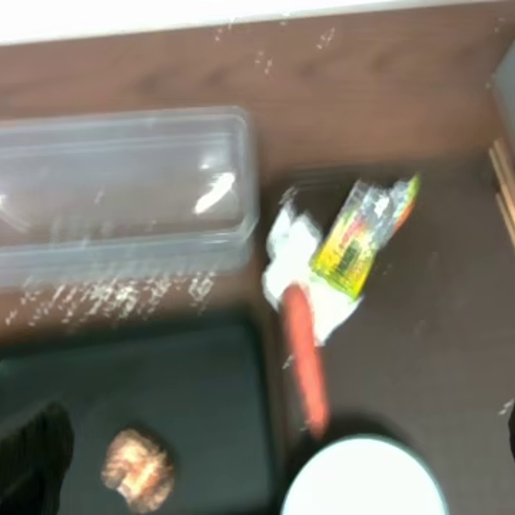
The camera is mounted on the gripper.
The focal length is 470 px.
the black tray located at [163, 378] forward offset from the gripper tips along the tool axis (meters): 0.262
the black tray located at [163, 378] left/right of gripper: left
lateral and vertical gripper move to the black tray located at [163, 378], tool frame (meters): left by 0.118 and down by 0.214
